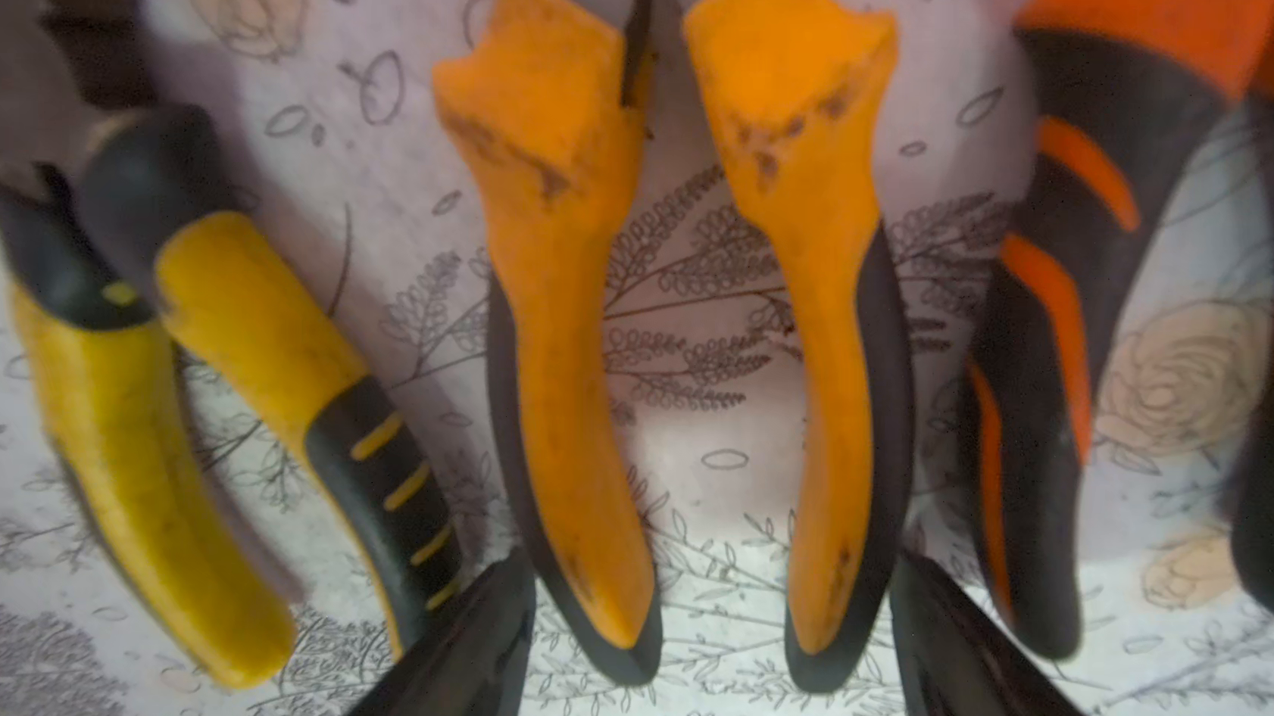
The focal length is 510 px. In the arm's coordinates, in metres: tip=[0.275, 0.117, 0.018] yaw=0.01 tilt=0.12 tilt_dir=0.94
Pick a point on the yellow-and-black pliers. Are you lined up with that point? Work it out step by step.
Yellow-and-black pliers: at (138, 261)
Going straight down, the gripper lands at: (705, 566)
Error right in the image ≈ -0.073 m
Error up in the image ≈ 0.063 m
Image right, in the arm's axes = (cos(yaw), sin(yaw)) = (cos(0.01), sin(0.01)) = (1.000, 0.010)
Image up, in the arm's axes = (-sin(yaw), cos(yaw)) = (-0.010, 1.000)
Move = error right × image right + error up × image up = -0.073 × (1.000, 0.010) + 0.063 × (-0.010, 1.000) = (-0.074, 0.062) m
Target = tip + move = (0.275, 0.117) + (-0.074, 0.062) = (0.201, 0.179) m
Length of the move = √((-0.074)² + 0.062²) = 0.097 m
Lined up (within 0.02 m)? 0.097 ≥ 0.02, so no
